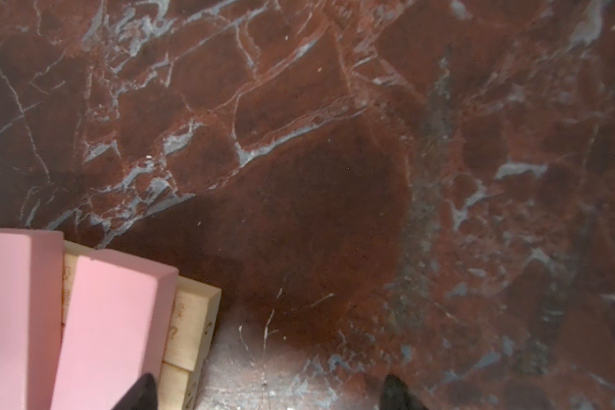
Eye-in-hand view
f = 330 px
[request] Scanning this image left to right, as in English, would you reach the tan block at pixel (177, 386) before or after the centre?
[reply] before
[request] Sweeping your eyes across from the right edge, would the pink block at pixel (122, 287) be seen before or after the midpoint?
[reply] after
